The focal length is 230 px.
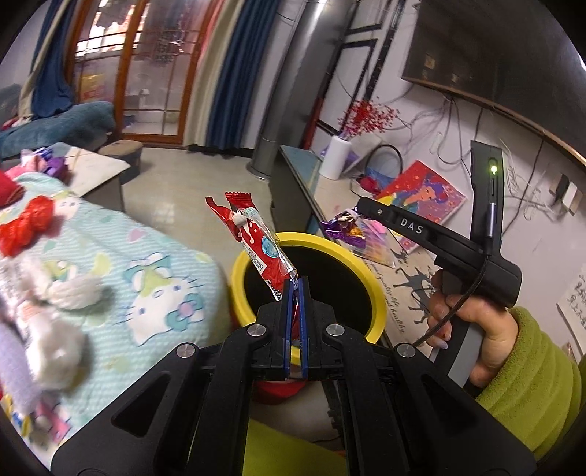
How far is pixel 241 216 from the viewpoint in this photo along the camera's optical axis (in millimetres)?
148

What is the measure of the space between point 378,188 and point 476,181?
2.890ft

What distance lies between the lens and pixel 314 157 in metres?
1.224

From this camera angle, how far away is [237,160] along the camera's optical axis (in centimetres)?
199.0

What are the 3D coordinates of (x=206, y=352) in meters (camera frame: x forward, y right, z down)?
(0.070, -0.031, 0.043)

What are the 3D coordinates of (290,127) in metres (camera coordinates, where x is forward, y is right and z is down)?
(1.655, -0.014, -0.839)

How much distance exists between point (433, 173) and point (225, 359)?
3.017 feet

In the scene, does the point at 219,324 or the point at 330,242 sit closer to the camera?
the point at 219,324

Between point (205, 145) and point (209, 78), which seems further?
point (205, 145)

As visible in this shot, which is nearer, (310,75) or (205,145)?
(310,75)

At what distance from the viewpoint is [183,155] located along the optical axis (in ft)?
5.865

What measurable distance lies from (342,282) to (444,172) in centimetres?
62.2

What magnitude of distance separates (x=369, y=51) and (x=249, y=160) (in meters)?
1.446

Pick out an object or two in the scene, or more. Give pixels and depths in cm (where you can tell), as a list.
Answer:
- red bow (28, 227)
- purple candy wrapper (342, 227): 24.4 cm
- Hello Kitty blanket (154, 278): 21.2 cm
- yellow-rimmed bin (253, 304)
- red snack wrapper (253, 238): 14.7 cm

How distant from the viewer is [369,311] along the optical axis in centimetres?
37.9

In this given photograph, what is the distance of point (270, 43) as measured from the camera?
56.58 inches

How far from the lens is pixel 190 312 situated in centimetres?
20.3

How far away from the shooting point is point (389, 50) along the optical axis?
0.896 m
